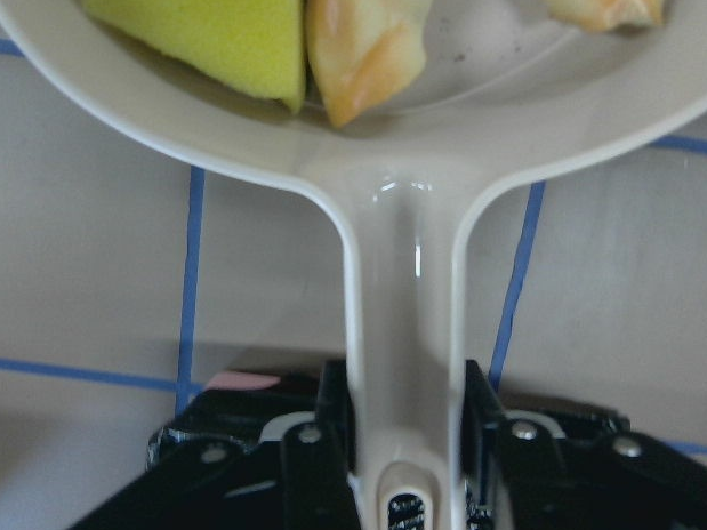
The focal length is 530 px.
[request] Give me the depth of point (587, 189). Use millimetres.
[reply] 370 mm
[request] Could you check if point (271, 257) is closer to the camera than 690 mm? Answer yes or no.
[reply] yes
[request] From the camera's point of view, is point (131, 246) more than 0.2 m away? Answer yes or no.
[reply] yes
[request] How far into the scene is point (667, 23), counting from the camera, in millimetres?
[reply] 161 mm
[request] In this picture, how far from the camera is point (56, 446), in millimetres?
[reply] 434 mm
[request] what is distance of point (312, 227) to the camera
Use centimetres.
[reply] 37.4 cm
